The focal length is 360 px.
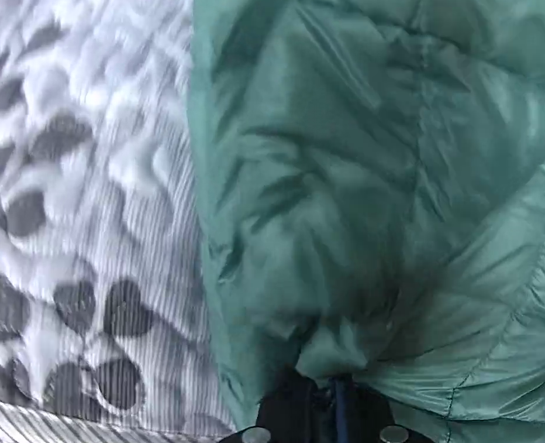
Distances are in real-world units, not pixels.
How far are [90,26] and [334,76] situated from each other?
116mm

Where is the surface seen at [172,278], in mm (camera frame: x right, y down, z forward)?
(-36, 20, 124)

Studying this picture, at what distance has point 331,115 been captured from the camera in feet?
0.460

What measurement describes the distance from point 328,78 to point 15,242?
0.452 ft

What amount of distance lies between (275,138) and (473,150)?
0.091 meters

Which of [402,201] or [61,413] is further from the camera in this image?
[402,201]

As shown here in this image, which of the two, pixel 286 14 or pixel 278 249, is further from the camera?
pixel 286 14

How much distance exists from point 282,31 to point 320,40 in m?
0.017

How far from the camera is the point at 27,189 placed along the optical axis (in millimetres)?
110

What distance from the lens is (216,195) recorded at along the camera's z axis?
128mm

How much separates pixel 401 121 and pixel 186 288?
0.374ft

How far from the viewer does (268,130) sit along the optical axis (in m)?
0.133

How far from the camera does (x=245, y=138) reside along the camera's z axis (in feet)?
0.435

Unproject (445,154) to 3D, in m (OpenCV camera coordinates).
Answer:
(0.077, -0.033, 0.147)

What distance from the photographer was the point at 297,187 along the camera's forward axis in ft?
0.421

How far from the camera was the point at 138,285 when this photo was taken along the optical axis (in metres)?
0.118

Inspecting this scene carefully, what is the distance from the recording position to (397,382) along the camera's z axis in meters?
0.122

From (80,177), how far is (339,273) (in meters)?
0.101

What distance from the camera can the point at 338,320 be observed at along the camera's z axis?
0.376 feet

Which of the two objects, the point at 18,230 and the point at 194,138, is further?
the point at 194,138

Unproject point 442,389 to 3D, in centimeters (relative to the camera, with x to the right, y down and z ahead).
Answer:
(6.8, 6.7, 12.1)
